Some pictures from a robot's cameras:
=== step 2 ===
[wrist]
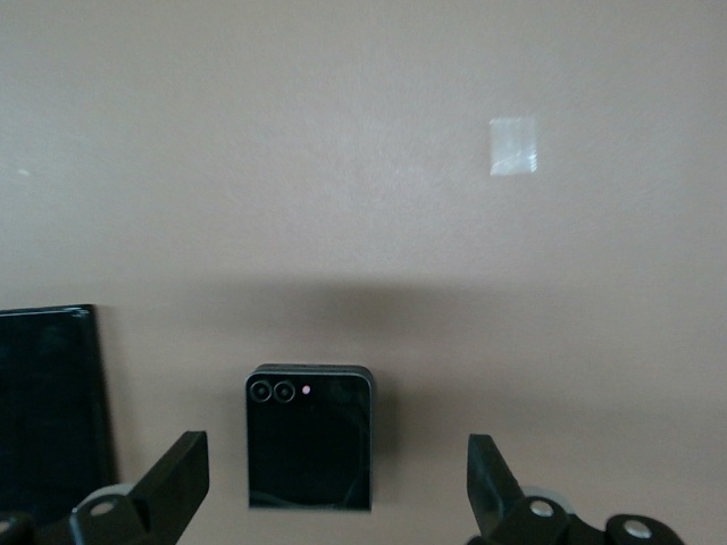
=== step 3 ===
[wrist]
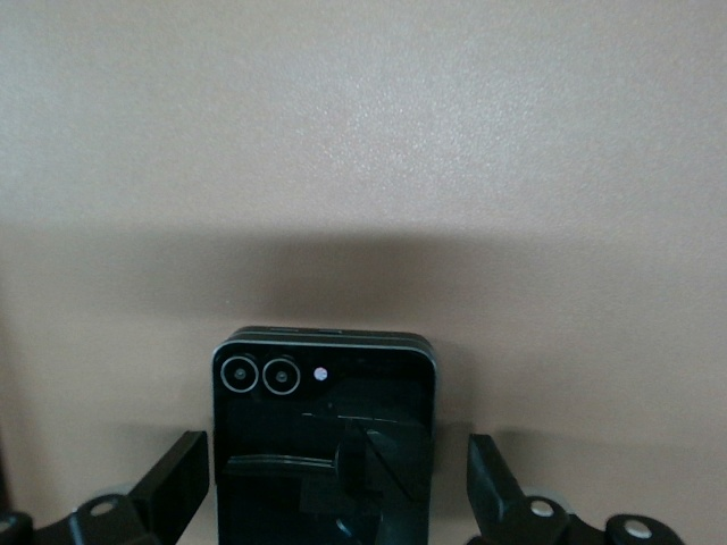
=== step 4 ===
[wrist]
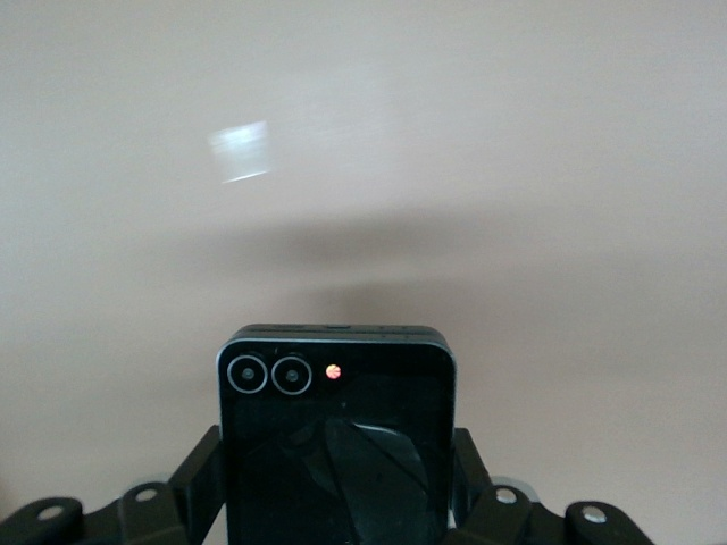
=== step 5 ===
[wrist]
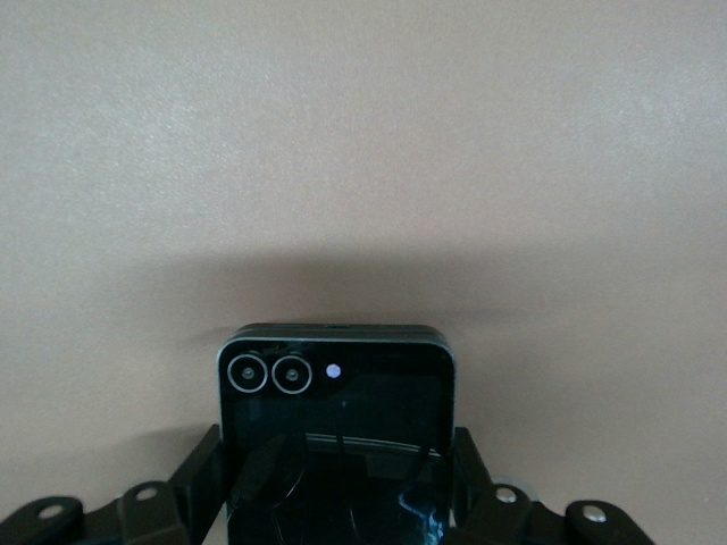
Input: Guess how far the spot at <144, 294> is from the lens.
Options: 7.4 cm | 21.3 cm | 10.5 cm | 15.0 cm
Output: 15.0 cm
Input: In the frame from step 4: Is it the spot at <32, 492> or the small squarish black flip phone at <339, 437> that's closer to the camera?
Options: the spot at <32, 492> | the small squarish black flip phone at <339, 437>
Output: the small squarish black flip phone at <339, 437>
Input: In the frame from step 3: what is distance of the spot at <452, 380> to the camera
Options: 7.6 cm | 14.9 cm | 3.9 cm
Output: 14.9 cm
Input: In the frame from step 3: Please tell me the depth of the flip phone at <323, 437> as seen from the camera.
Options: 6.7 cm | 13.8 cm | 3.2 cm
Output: 13.8 cm
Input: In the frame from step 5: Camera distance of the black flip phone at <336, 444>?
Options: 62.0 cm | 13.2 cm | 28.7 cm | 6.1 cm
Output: 13.2 cm
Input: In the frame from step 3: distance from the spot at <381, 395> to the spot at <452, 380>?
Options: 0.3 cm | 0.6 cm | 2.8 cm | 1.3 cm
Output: 2.8 cm
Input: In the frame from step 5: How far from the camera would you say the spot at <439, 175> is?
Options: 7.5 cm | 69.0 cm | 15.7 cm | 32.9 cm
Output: 15.7 cm
